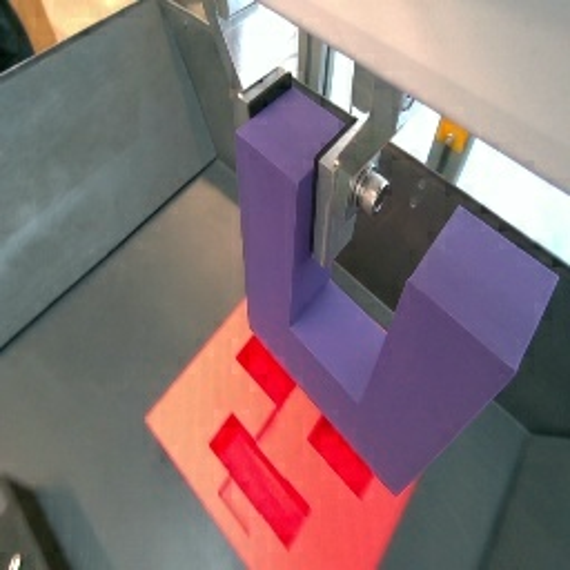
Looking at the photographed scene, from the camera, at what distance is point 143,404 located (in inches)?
16.25

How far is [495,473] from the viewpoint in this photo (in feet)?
1.25

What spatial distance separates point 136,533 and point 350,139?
37.3 centimetres

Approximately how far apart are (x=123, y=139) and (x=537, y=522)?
0.62 metres

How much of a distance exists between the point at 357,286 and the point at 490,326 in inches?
15.74

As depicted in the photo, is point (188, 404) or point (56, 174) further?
point (56, 174)

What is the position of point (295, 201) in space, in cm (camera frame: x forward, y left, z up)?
(11.8, -0.6, 2.1)

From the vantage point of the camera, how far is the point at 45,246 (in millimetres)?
463

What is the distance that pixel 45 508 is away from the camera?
1.195 ft

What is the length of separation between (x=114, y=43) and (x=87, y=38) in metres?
0.04

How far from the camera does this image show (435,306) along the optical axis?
9.4cm

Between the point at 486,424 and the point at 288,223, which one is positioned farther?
the point at 486,424

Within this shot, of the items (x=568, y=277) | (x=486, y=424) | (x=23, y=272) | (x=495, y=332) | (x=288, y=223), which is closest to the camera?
(x=495, y=332)

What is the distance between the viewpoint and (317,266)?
0.16 m

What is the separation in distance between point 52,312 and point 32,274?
0.04m

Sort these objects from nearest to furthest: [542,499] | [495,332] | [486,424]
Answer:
[495,332], [542,499], [486,424]

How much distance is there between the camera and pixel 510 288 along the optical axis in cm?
9.5

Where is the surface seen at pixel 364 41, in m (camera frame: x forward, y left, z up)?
(0.073, -0.018, 0.039)

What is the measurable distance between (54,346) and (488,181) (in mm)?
592

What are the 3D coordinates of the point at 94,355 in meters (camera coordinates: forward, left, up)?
(0.440, 0.235, -0.067)

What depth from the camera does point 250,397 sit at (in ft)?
1.19

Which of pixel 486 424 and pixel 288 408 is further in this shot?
pixel 486 424

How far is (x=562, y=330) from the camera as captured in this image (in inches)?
12.64
